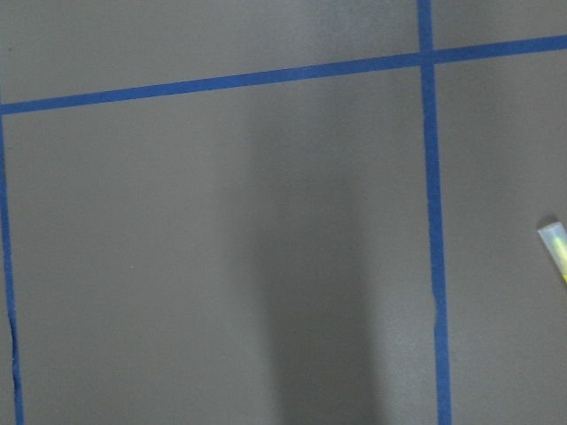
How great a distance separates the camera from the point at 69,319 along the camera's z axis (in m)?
0.391

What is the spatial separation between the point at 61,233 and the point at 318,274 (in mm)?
247

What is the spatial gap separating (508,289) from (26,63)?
1.536 feet

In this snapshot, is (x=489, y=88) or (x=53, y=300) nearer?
(x=489, y=88)

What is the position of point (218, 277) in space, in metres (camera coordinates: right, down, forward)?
(-0.057, 0.058, 0.358)

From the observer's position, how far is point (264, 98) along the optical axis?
343mm

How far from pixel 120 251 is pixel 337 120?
8.97 inches

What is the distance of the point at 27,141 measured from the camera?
39.2cm

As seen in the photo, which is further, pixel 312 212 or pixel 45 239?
pixel 45 239

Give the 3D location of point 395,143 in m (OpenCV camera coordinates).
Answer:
(0.088, -0.053, 0.323)

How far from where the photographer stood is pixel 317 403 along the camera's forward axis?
0.344 metres

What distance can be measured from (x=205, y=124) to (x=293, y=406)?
25.4 centimetres

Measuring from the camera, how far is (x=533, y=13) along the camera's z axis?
29.9cm

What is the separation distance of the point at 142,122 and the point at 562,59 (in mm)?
339

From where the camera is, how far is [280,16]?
0.337m

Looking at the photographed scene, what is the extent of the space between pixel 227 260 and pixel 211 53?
0.179 m

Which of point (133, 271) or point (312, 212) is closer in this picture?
point (312, 212)

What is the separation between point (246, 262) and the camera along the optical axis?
1.157 feet

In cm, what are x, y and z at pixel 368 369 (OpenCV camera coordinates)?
(7.0, 13.0, 33.4)

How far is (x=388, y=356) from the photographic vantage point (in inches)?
13.01

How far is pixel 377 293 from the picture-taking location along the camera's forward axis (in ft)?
1.085
